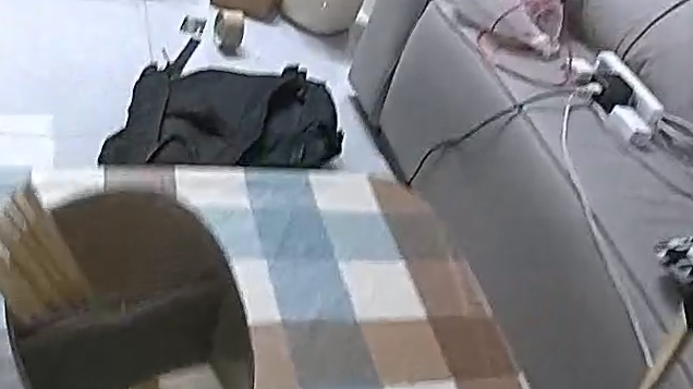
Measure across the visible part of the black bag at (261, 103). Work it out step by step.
Physical span ≈ 35.4 cm
Endpoints: (130, 102), (333, 105)
Span in pixels = √((333 − 130)² + (105 − 102)²) = 203 px
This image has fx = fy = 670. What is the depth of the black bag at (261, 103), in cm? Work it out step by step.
Depth = focal length × physical span ÷ span in pixels = 670 × 35.4 ÷ 203 = 116.8 cm
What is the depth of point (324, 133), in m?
1.108
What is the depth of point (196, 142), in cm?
103.1
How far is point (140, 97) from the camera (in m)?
1.123
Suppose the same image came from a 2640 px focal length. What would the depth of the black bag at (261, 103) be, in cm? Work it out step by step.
Depth = focal length × physical span ÷ span in pixels = 2640 × 35.4 ÷ 203 = 460.4 cm
